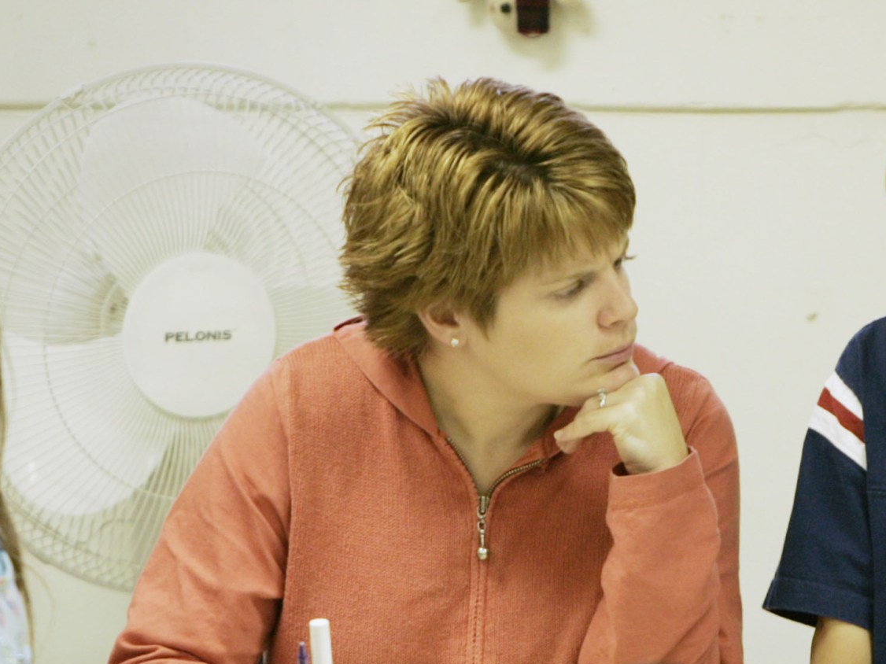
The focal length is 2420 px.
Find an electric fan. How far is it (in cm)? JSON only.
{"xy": [149, 291], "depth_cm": 198.6}
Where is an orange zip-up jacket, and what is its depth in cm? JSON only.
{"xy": [414, 560], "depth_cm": 172.4}
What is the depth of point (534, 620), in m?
1.728
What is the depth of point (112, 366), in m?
1.997
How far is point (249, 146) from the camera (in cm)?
197.8
